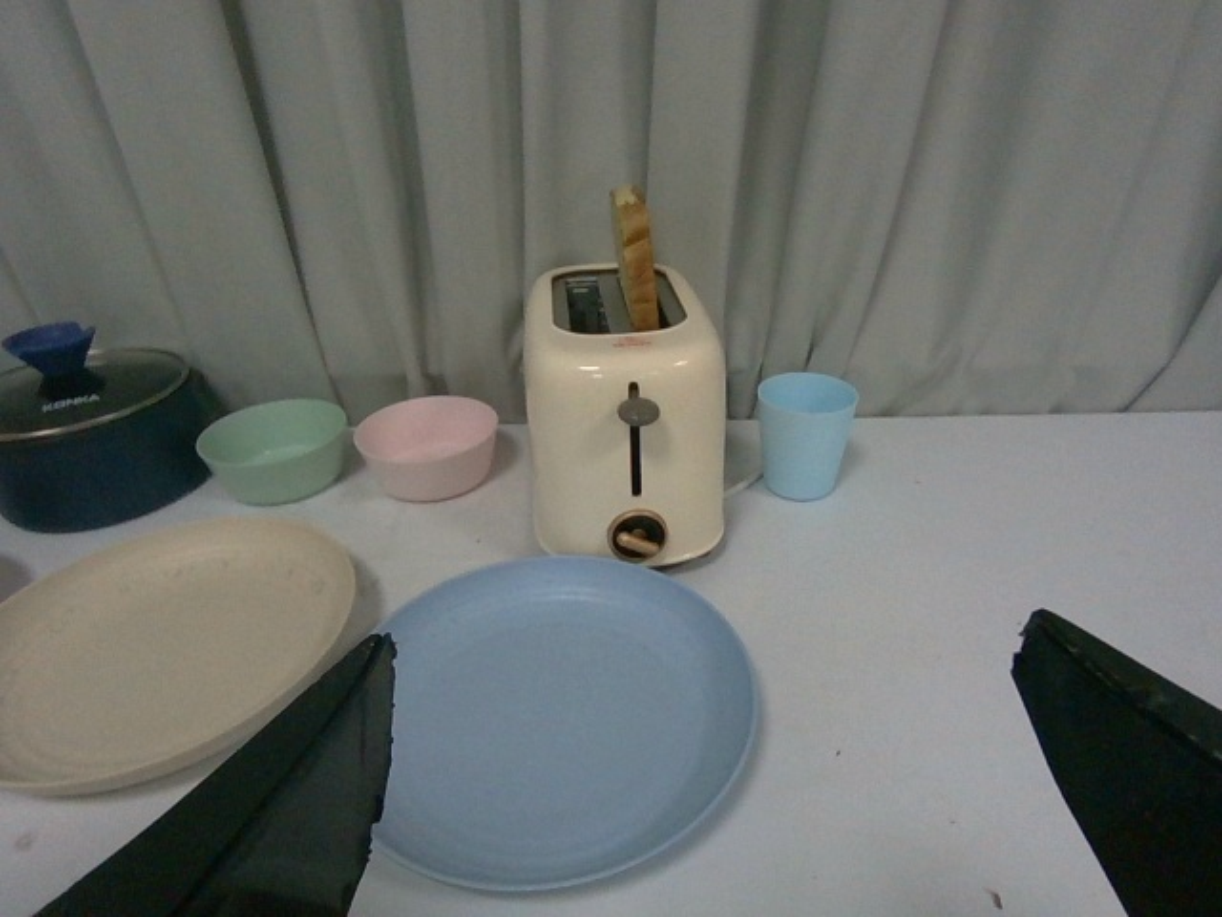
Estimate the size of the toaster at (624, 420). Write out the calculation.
Physical size ≈ 18.9 cm
Endpoints: (624, 297), (624, 558)
Size in pixels = 558 − 297 = 261 px
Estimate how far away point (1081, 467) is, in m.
0.637
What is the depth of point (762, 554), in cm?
54.7
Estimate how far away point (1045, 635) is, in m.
0.093
